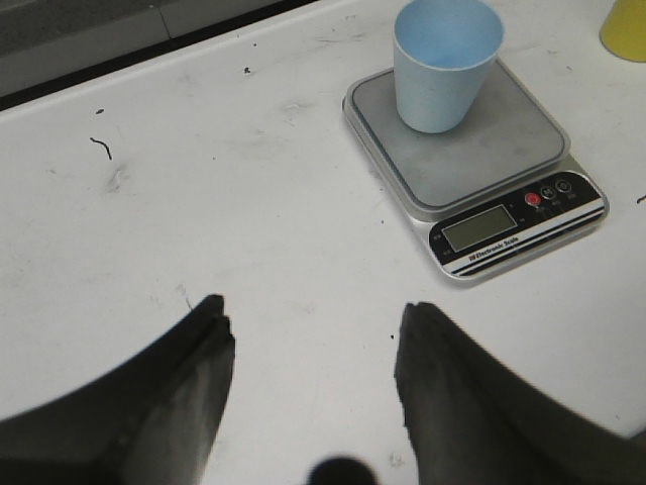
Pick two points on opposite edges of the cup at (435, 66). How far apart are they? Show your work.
Real size ≈ 6.5 cm
Opposite edges: (394, 66), (490, 66)
Apparent size = 490 - 394 = 96 px
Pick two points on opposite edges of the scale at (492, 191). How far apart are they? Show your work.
Real size ≈ 14.6 cm
Opposite edges: (398, 201), (546, 112)
Apparent size = √((546 - 398)² + (201 - 112)²) = 173 px
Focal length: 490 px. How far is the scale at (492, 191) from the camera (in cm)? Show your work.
Distance = focal length × real size / apparent size = 490 × 14.6 / 173 = 41.4 cm
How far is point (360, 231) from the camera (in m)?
0.406
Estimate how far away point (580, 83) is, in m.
0.473
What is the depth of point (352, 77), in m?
0.489
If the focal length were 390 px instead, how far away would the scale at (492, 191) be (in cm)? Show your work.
Distance = focal length × real size / apparent size = 390 × 14.6 / 173 = 32.9 cm
